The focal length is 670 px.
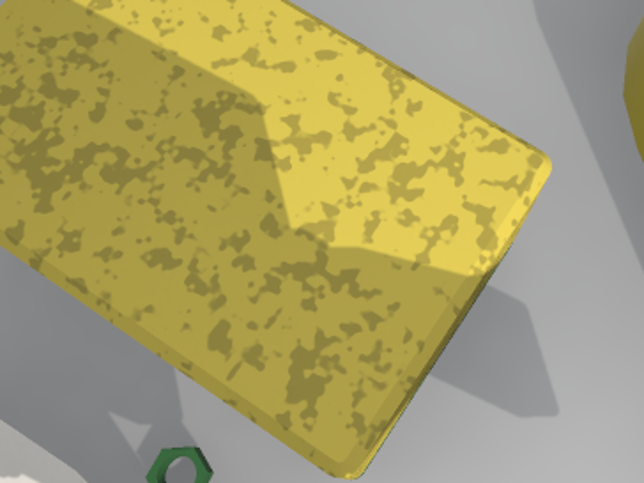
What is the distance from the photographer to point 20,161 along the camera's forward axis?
0.363ft

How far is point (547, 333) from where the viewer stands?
133 millimetres

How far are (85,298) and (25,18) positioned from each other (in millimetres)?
50

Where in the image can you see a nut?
[161,466]

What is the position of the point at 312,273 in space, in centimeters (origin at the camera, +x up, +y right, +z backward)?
(-0.5, -0.1, -10.1)

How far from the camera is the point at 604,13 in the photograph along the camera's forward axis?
15.9 cm

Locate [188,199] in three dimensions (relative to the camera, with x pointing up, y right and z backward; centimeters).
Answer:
(0.6, -2.0, -10.6)

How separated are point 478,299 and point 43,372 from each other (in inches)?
3.45

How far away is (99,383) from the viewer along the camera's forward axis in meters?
0.138

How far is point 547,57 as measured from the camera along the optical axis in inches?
6.13

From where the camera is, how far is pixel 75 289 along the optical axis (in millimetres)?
104

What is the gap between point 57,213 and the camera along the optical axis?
107 millimetres

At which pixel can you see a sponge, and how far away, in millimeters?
[223, 184], 107 millimeters

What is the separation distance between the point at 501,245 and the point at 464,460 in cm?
4.9

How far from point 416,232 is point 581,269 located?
0.055m

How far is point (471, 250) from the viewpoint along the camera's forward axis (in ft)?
0.327
